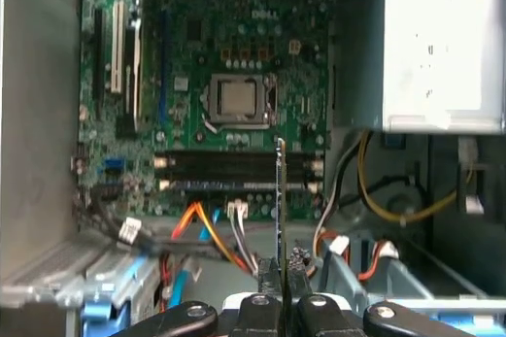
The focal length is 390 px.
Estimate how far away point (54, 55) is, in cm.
33.7
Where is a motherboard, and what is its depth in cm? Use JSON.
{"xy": [201, 75], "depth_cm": 37.8}
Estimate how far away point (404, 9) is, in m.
0.240
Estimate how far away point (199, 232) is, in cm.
34.4
